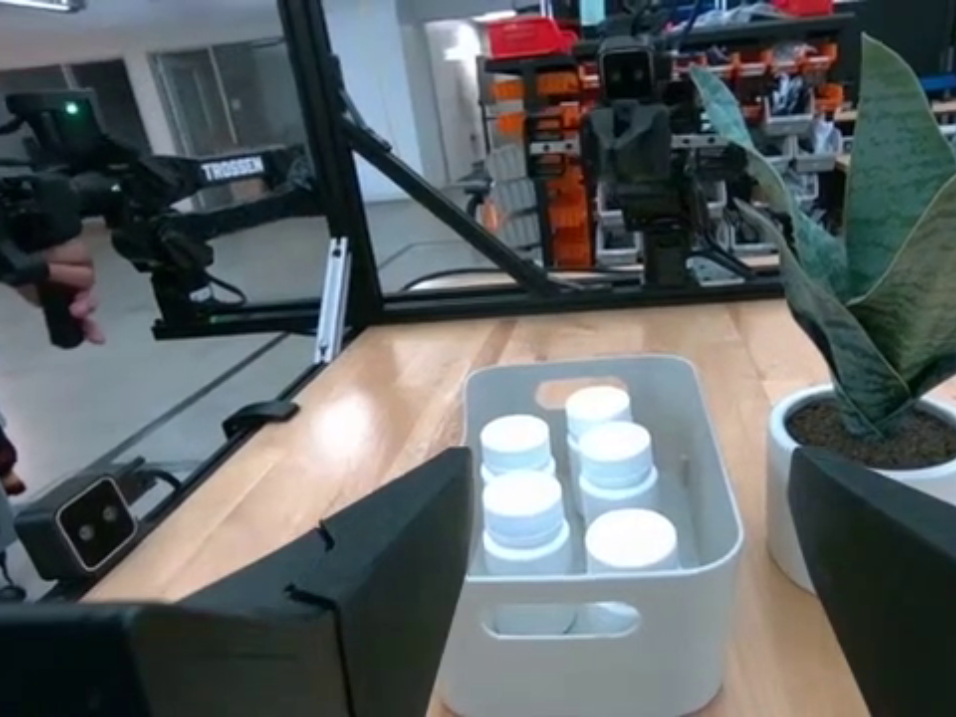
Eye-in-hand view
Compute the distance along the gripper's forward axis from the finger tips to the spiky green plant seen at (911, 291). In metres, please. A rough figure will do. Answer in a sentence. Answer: Counting only the direction the gripper points, the spiky green plant seen at (911, 291) is ahead of the jaw tips by 0.13 m.
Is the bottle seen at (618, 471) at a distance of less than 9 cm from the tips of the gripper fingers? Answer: No
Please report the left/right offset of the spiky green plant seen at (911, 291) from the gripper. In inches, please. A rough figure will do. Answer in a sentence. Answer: The side offset from the fingertips to the spiky green plant seen at (911, 291) works out to 4 in right.
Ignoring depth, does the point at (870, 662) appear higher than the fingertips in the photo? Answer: No.
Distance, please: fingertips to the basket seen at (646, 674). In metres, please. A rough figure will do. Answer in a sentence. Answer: The gap from the gripper tips to the basket seen at (646, 674) is around 0.16 m.
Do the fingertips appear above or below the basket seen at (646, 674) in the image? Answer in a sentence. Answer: The fingertips appear above the basket seen at (646, 674) in the image.
